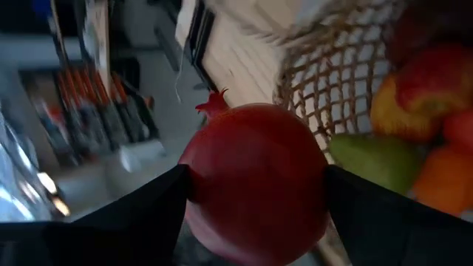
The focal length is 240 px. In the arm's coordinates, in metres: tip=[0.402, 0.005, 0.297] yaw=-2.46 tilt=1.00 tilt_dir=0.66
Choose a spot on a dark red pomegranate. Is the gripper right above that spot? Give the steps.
Dark red pomegranate: pixel (254, 181)
Going straight down, the gripper lands at: (260, 177)
Gap right in the image ≈ 0.011 m (as if seen from straight overhead; perspective puts the point's pixel left of the landing spot)
Gap up in the image ≈ 0.005 m
Image right, in the arm's axes = (cos(yaw), sin(yaw)) = (cos(-2.46), sin(-2.46)) = (-0.777, -0.630)
Image up, in the arm's axes = (-sin(yaw), cos(yaw)) = (0.630, -0.777)
Move = gap right * image right + gap up * image up = 0.011 * (-0.777, -0.630) + 0.005 * (0.630, -0.777) = (-0.005, -0.011) m
Goal = tip + move = (0.402, 0.005) + (-0.005, -0.011) = (0.397, -0.006) m
Length of the move = sqrt((-0.005)^2 + (-0.011)^2) = 0.012 m
Lined up (within 0.02 m)? 0.012 < 0.02, so yes
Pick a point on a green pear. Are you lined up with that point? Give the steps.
Green pear: pixel (377, 159)
Going straight down, the gripper lands at: (260, 177)
Gap right in the image ≈ -0.034 m (as if seen from straight overhead; perspective puts the point's pixel right of the landing spot)
Gap up in the image ≈ -0.052 m (as if seen from straight overhead; perspective puts the point's pixel above the landing spot)
Image right, in the arm's axes = (cos(yaw), sin(yaw)) = (cos(-2.46), sin(-2.46)) = (-0.777, -0.630)
Image up, in the arm's axes = (-sin(yaw), cos(yaw)) = (0.630, -0.777)
Move = gap right * image right + gap up * image up = -0.034 * (-0.777, -0.630) + (-0.052) * (0.630, -0.777) = (-0.006, 0.062) m
Goal = tip + move = (0.402, 0.005) + (-0.006, 0.062) = (0.396, 0.067) m
Length of the move = sqrt((-0.006)^2 + 0.062^2) = 0.062 m
Lined up (within 0.02 m)? 0.062 >= 0.02, so no
